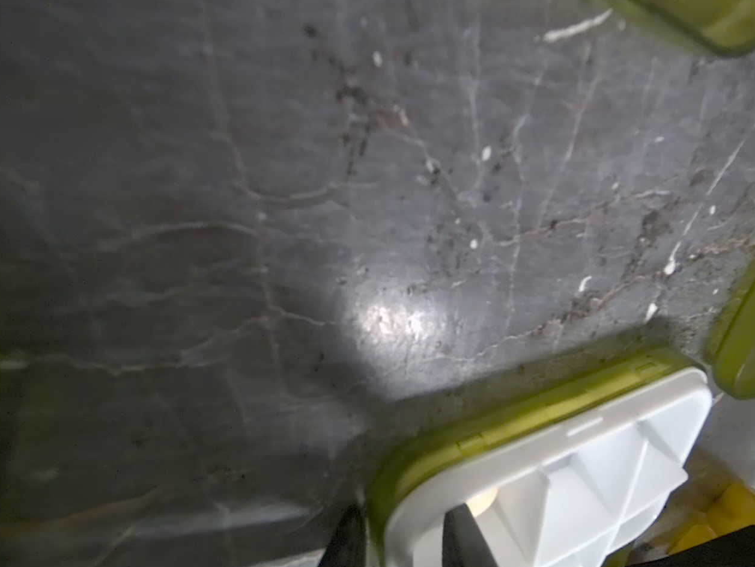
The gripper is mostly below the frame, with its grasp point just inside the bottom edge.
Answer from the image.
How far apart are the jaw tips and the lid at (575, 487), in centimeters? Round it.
4 cm.
